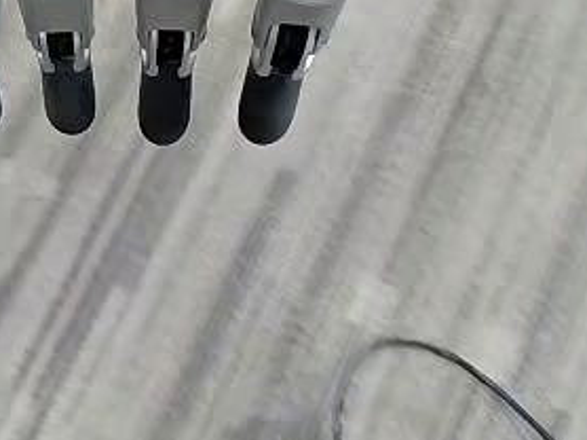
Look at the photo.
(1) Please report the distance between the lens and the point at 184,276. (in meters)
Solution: It's roughly 0.628 m from the lens.
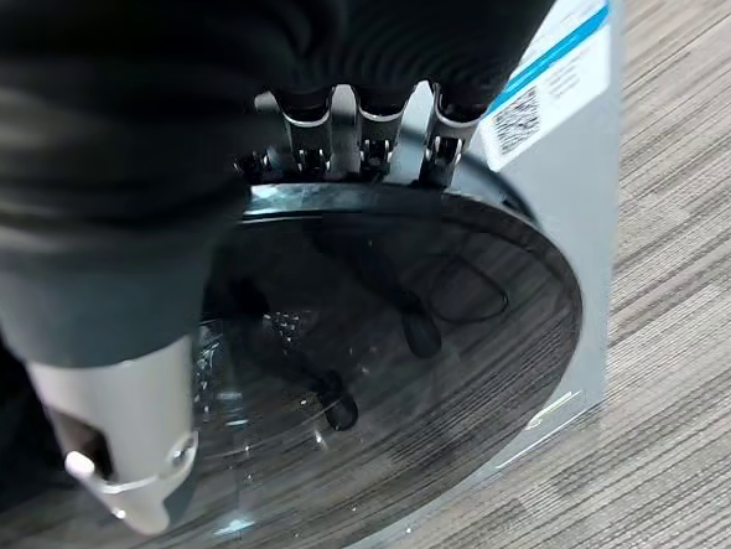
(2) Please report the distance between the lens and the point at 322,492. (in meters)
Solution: It's roughly 0.351 m from the lens.
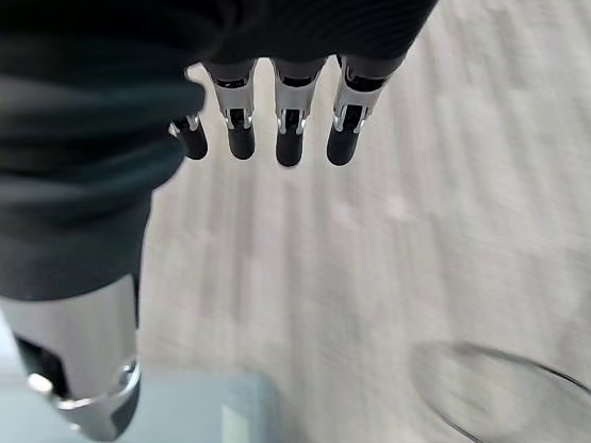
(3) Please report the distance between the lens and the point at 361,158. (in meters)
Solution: It's roughly 0.771 m from the lens.
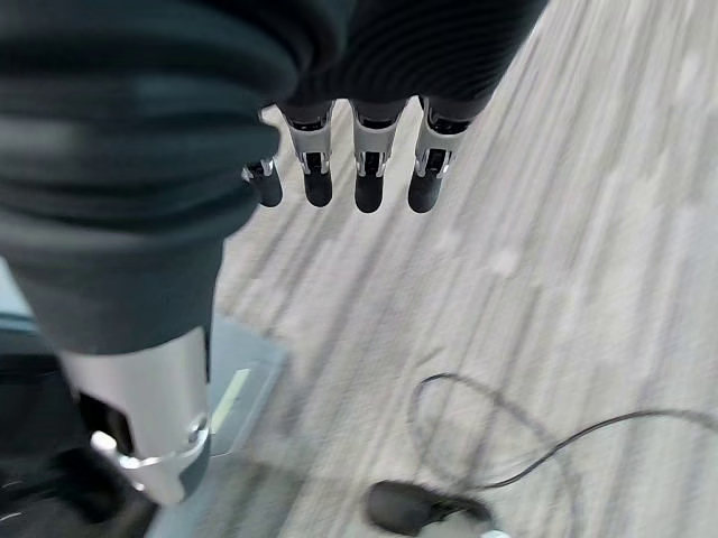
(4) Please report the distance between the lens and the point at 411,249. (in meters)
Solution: It's roughly 0.686 m from the lens.
